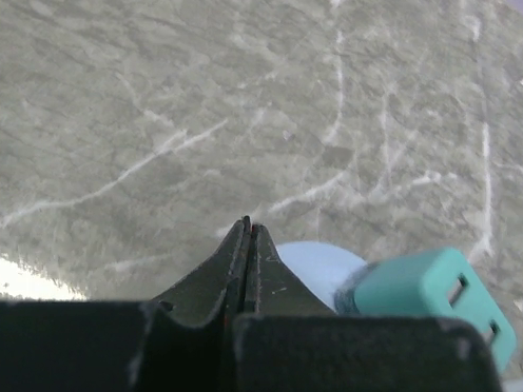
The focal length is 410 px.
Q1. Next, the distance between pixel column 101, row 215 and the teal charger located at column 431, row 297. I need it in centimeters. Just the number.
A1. 12.4

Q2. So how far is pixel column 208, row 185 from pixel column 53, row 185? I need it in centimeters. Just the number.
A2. 6.2

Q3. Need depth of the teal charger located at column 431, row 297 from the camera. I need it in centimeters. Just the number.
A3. 13.7

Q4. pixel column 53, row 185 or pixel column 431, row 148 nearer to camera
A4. pixel column 53, row 185

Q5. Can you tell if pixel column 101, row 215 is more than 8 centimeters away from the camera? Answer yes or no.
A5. yes

